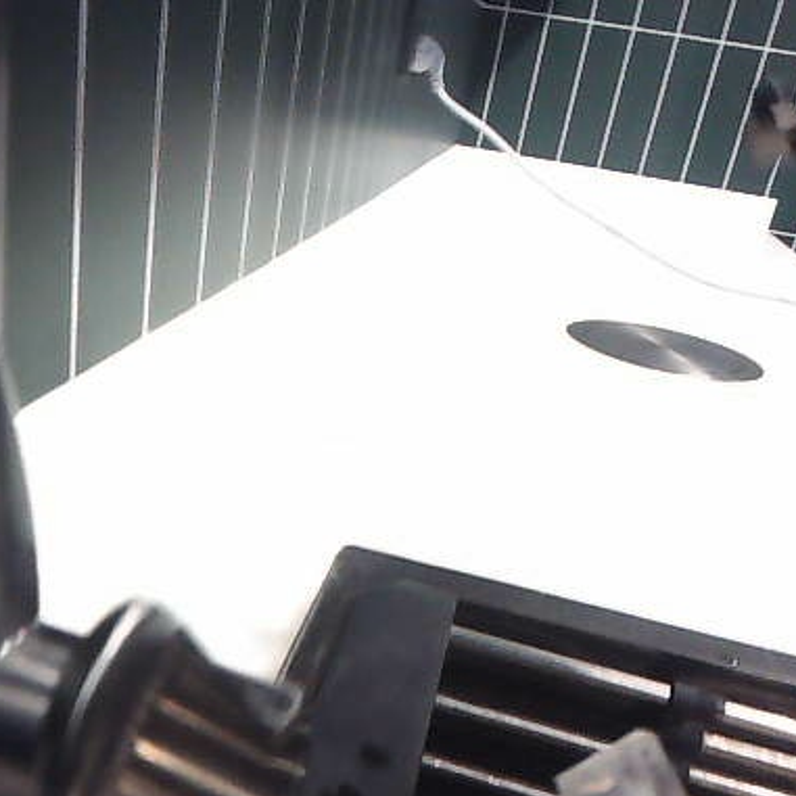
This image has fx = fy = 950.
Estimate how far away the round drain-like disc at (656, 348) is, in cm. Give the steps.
True size ~ 16.3 cm
Edge pixels: (570, 331), (760, 369)
Size in the image = sqrt((760 - 570)**2 + (369 - 331)**2) = 194 px
Distance from the camera = focal length * true size / size in the image = 950 * 16.3 / 194 = 79.8 cm
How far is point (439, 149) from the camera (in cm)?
158.1
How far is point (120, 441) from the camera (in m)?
0.425
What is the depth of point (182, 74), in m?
0.435
